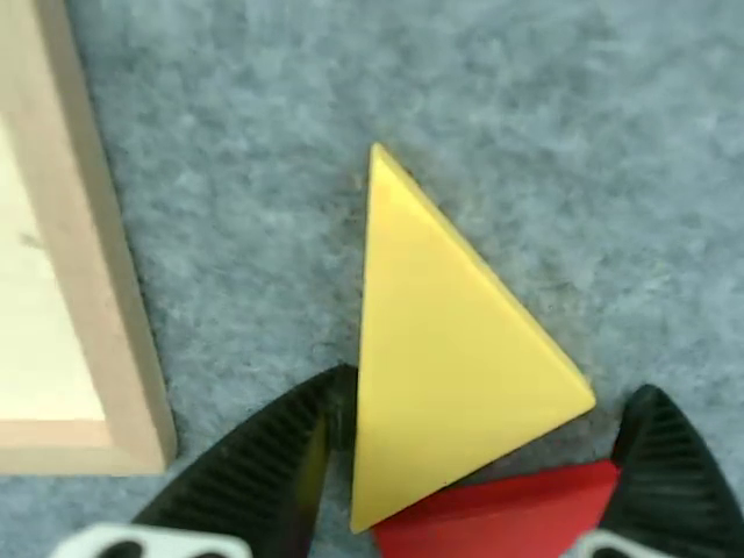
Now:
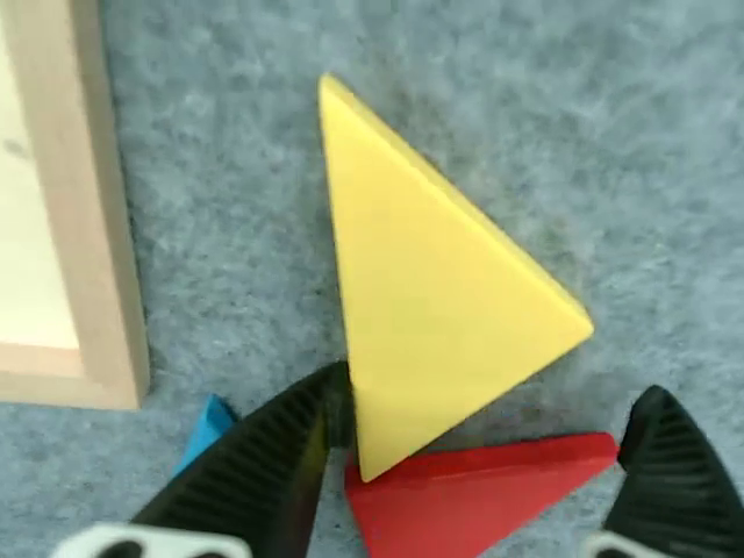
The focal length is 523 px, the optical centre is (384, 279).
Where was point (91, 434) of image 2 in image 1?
[127, 501]
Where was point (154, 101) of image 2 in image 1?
[150, 184]
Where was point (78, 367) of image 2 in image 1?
[106, 437]
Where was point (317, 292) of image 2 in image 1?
[327, 344]
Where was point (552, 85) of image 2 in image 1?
[525, 125]
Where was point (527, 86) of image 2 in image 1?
[500, 129]
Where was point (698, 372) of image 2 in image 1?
[722, 385]
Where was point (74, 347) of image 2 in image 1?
[101, 418]
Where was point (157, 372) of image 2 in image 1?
[182, 436]
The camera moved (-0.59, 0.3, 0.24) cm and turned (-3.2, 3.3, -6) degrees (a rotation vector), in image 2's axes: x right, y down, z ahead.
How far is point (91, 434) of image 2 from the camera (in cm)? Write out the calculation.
In image 1: (127, 501)
Lens distortion: small
Without the rotation = (127, 501) rotated by (3.2, -3.3, 6) degrees = (74, 444)
Shift in x = 74 - 91 = -17 px
Pixels from centre = 74 - 384 = -310 px
Depth = (focal length · move right - pixels from centre · move ahead) / shift = (523 · (-0.59) - (-310) · 0.24) / (-17) = (-308.57 - (-74.4)) / (-17) = -234.17 / (-17) = 13.8 cm
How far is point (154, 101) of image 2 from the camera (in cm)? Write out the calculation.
In image 1: (150, 184)
Lens distortion: small
Without the rotation = (150, 184) rotated by (3.2, -3.3, 6) degrees = (123, 124)
Shift in x = 123 - 154 = -31 px
Pixels from centre = 123 - 384 = -261 px
Depth = (focal length · move right - pixels from centre · move ahead) / shift = (523 · (-0.59) - (-261) · 0.24) / (-31) = (-308.57 - (-62.64)) / (-31) = -245.93 / (-31) = 7.9 cm
